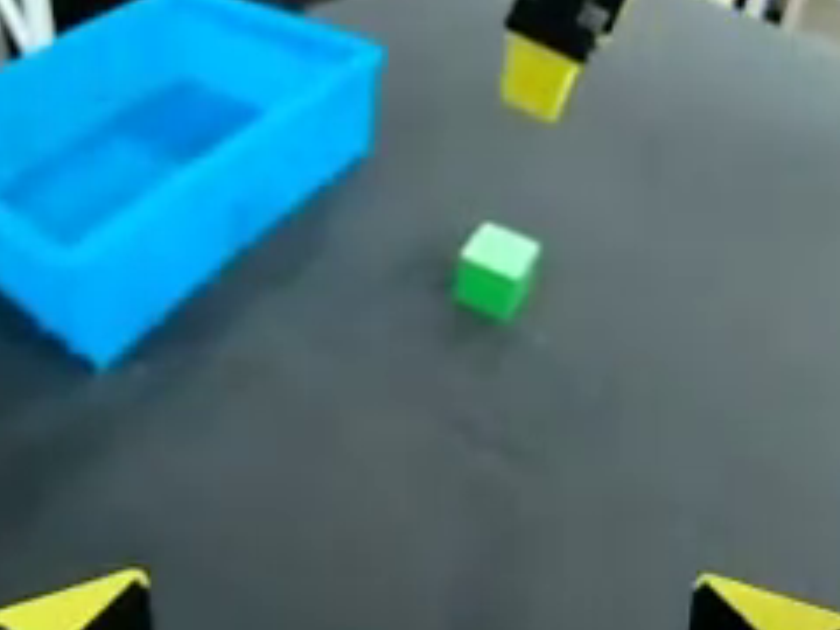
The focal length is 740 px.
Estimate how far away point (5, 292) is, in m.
0.33
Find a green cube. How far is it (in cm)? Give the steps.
Position in the image: (502, 260)
Edge pixels: (481, 314), (509, 231)
Size in pixels = sqrt((509 - 481)**2 + (314 - 231)**2) = 88 px
True size ~ 4.3 cm
Distance from the camera = focal length * true size / size in pixels = 740 * 4.3 / 88 = 36.2 cm
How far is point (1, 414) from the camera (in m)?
0.29
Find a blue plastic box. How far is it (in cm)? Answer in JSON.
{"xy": [103, 173], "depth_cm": 40.1}
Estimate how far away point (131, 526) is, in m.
0.26
